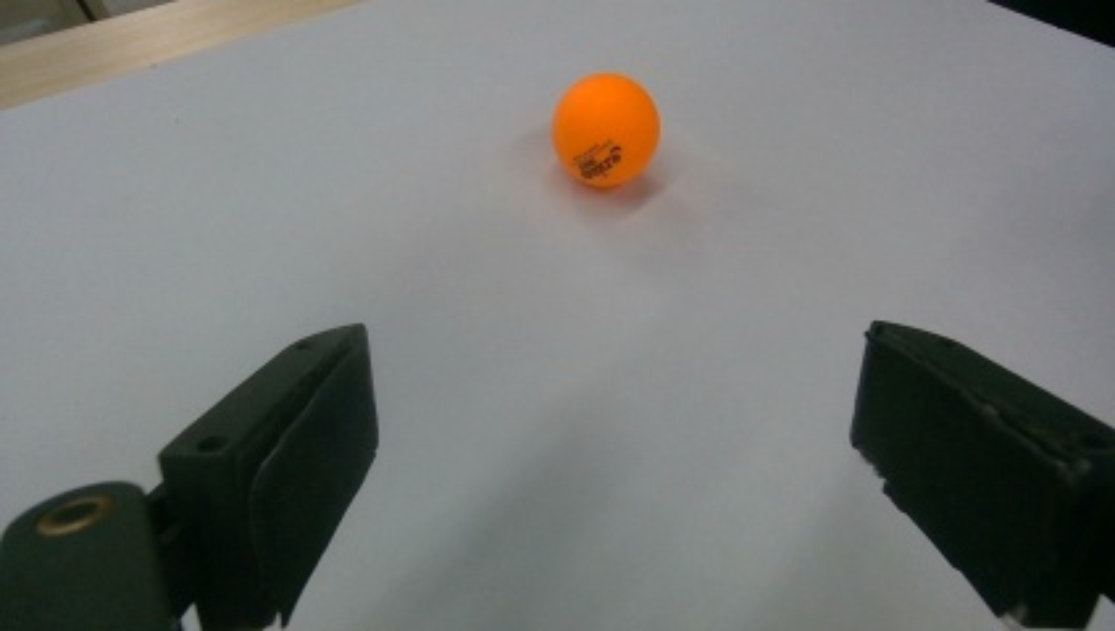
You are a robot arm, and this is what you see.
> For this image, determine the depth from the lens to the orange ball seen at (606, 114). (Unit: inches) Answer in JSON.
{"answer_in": 7.7}
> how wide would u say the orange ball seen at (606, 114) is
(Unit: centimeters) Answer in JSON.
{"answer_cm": 3.7}
